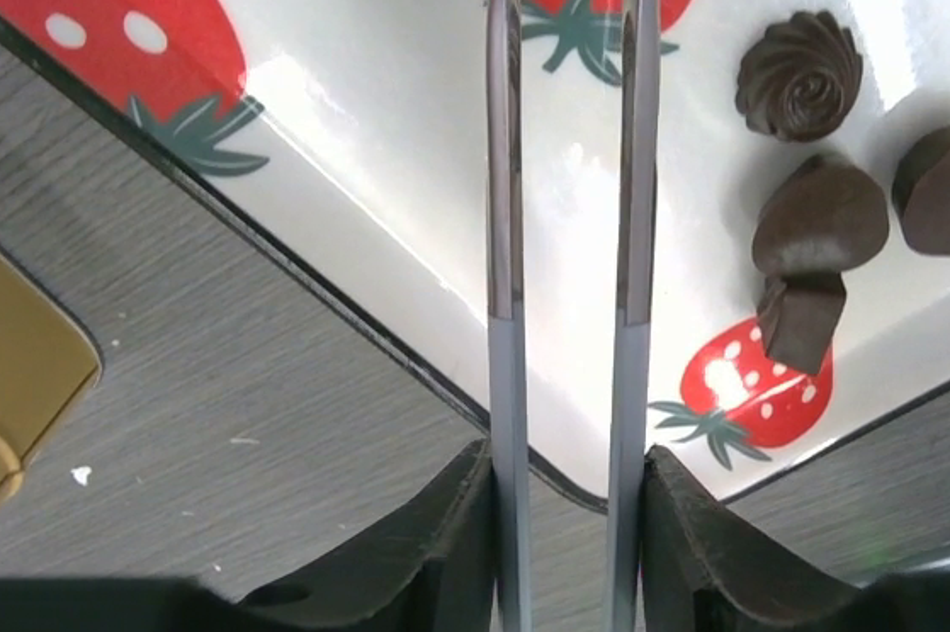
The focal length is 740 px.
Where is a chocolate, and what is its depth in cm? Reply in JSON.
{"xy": [802, 67], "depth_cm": 16.1}
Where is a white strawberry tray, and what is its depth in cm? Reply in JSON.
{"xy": [337, 36], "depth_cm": 16.9}
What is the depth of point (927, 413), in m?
0.25
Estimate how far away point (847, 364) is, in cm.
22.6
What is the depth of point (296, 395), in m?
0.24
